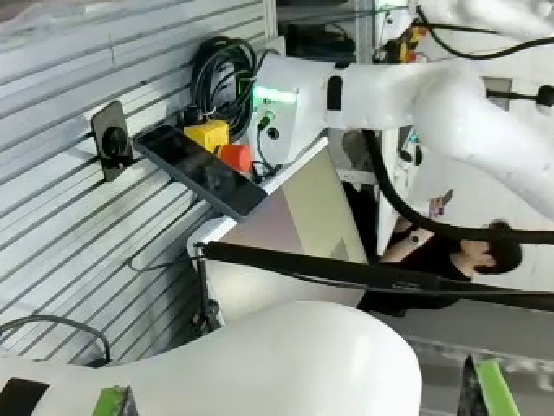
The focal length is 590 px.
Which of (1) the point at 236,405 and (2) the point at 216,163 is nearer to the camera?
(1) the point at 236,405

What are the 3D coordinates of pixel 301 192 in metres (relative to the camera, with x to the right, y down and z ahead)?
(0.048, -0.030, 1.149)

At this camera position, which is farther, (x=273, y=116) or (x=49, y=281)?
(x=273, y=116)

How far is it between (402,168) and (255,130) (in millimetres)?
1477

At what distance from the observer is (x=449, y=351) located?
379.2 cm

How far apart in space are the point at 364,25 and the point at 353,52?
0.134 metres

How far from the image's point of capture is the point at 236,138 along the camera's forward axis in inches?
35.75

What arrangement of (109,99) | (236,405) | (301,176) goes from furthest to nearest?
(301,176) → (109,99) → (236,405)

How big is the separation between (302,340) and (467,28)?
197.3cm

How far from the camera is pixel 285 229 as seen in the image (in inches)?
41.26

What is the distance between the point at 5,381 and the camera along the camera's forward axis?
0.277 metres

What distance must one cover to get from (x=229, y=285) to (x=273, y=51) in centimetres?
44.0

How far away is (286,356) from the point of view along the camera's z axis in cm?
24.4

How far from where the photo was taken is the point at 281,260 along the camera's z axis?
0.651 metres

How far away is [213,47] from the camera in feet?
2.753

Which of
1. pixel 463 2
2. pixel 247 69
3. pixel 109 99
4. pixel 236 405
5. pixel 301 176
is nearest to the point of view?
pixel 236 405

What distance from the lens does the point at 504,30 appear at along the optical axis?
1897mm

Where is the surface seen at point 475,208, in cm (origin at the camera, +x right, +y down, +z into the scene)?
(129.2, -0.3, 368.7)

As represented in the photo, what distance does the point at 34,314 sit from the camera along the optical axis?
56.5cm

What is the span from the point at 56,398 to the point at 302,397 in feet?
0.410

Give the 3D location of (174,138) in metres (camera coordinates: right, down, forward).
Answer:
(-0.112, -0.077, 0.643)

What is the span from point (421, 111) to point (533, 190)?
0.206 m

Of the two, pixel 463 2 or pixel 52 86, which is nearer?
pixel 52 86
